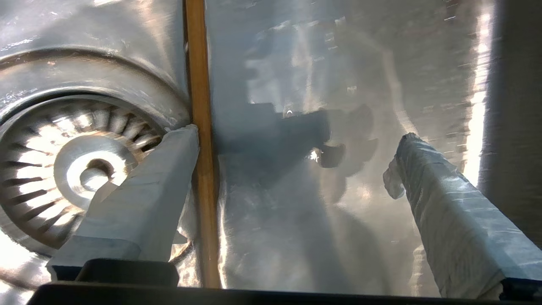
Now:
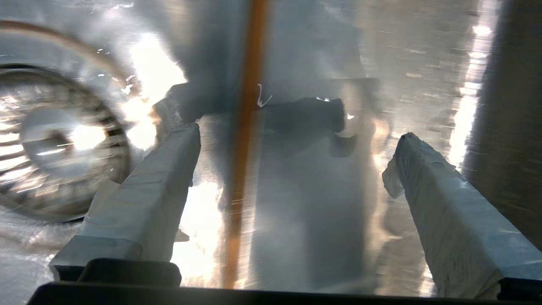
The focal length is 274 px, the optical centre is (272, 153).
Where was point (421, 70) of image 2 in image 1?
[436, 84]
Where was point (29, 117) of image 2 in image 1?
[79, 146]
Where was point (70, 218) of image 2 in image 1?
hidden
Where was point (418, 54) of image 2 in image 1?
[433, 71]
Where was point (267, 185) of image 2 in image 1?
[310, 200]
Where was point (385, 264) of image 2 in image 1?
[422, 272]
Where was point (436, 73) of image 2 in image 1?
[449, 87]
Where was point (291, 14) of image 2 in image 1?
[327, 41]
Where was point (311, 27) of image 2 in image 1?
[344, 51]
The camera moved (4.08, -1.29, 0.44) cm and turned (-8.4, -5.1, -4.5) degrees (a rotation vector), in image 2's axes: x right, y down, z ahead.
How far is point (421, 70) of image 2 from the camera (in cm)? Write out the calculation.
In image 1: (436, 84)
Lens distortion: small
With the camera's turn undone = (436, 84) rotated by (8.4, 5.1, 4.5) degrees = (488, 49)
Disparity in x = 488 − 421 = 67 px
Pixels from centre = 488 − 272 = 216 px
Depth = (focal length × move right − pixels from centre × move ahead) / disparity = (274 × 4.08 − 216 × 0.44) / 67 = (1117.92 − 95.04) / 67 = 1022.88 / 67 = 15.3 cm
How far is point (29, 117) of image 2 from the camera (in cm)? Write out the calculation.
In image 1: (79, 146)
Lens distortion: small
With the camera's turn undone = (79, 146) rotated by (8.4, 5.1, 4.5) degrees = (113, 93)
Disparity in x = 113 − 29 = 84 px
Pixels from centre = 113 − 272 = -159 px
Depth = (focal length × move right − pixels from centre × move ahead) / disparity = (274 × 4.08 − (-159) × 0.44) / 84 = (1117.92 − (-69.96)) / 84 = 1187.88 / 84 = 14.1 cm
